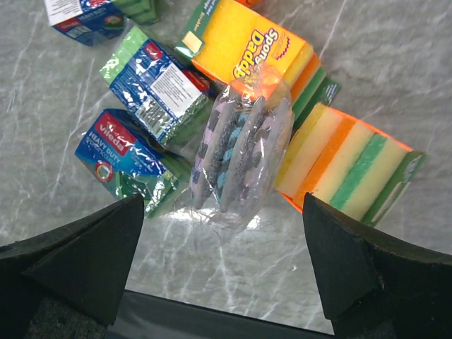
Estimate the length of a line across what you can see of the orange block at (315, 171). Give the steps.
Physical size ≈ 6.8 cm
Edges: (296, 203), (350, 119)
Size in pixels = √((350 - 296)² + (203 - 119)²) = 100 px
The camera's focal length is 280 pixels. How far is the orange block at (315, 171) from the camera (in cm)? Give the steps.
Depth = focal length · physical size / size in pixels = 280 · 6.8 / 100 = 19.0 cm
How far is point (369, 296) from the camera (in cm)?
7.6
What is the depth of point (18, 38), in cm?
43.1
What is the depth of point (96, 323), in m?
0.099
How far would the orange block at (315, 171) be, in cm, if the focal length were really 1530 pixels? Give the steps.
Depth = focal length · physical size / size in pixels = 1530 · 6.8 / 100 = 104.0 cm
